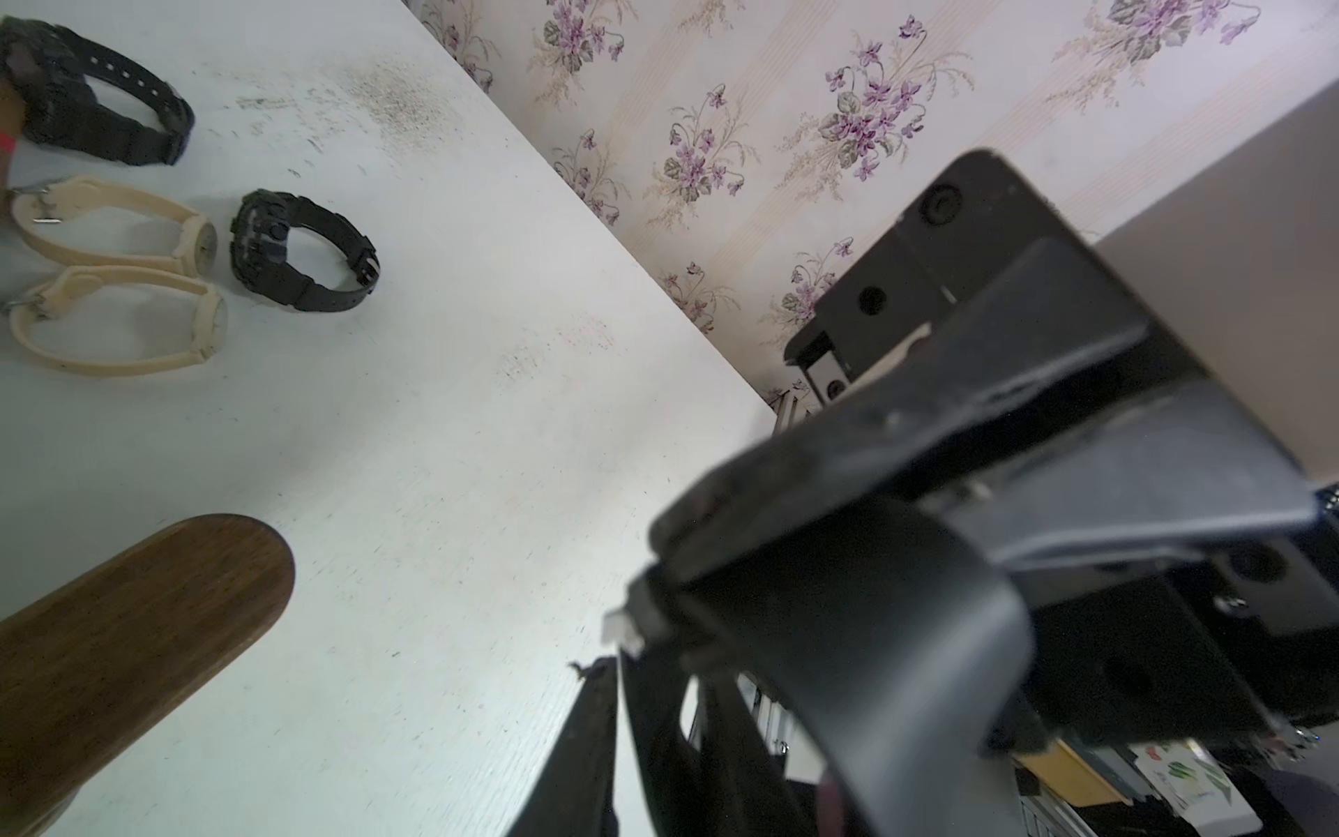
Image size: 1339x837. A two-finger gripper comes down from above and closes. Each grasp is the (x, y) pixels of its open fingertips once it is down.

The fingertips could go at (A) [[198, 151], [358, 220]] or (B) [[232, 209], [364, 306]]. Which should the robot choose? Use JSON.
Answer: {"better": "B", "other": "misses"}

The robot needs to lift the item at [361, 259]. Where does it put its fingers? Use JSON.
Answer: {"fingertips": [[222, 251], [384, 261]]}

